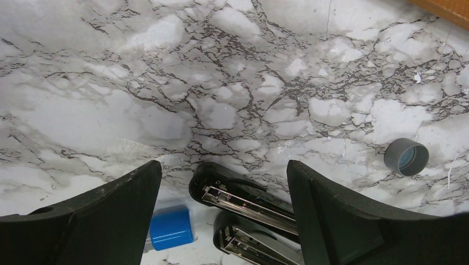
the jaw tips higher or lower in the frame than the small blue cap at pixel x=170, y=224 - Higher
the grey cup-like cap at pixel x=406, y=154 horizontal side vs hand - Right
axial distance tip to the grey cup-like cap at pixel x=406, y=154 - 4.8 centimetres
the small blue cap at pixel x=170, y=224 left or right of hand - Left
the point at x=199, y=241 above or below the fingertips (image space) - Below
